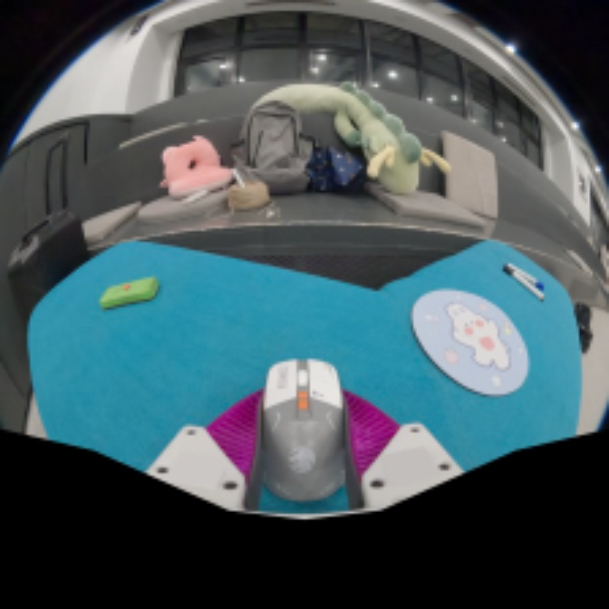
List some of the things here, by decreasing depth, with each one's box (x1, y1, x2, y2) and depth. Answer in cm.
- beige cushion: [440, 130, 498, 218]; 96.5 cm
- dark blue bag: [307, 147, 367, 193]; 89.2 cm
- pink plush pillow: [160, 136, 234, 198]; 87.6 cm
- gray backpack: [234, 101, 313, 193]; 81.0 cm
- beige cushion: [367, 182, 487, 228]; 76.0 cm
- beige pouch: [228, 182, 269, 209]; 72.5 cm
- green dragon plush toy: [253, 82, 451, 193]; 71.0 cm
- beige cushion: [139, 190, 228, 223]; 70.5 cm
- green eraser: [101, 277, 158, 310]; 29.9 cm
- round mouse pad: [411, 291, 530, 394]; 25.1 cm

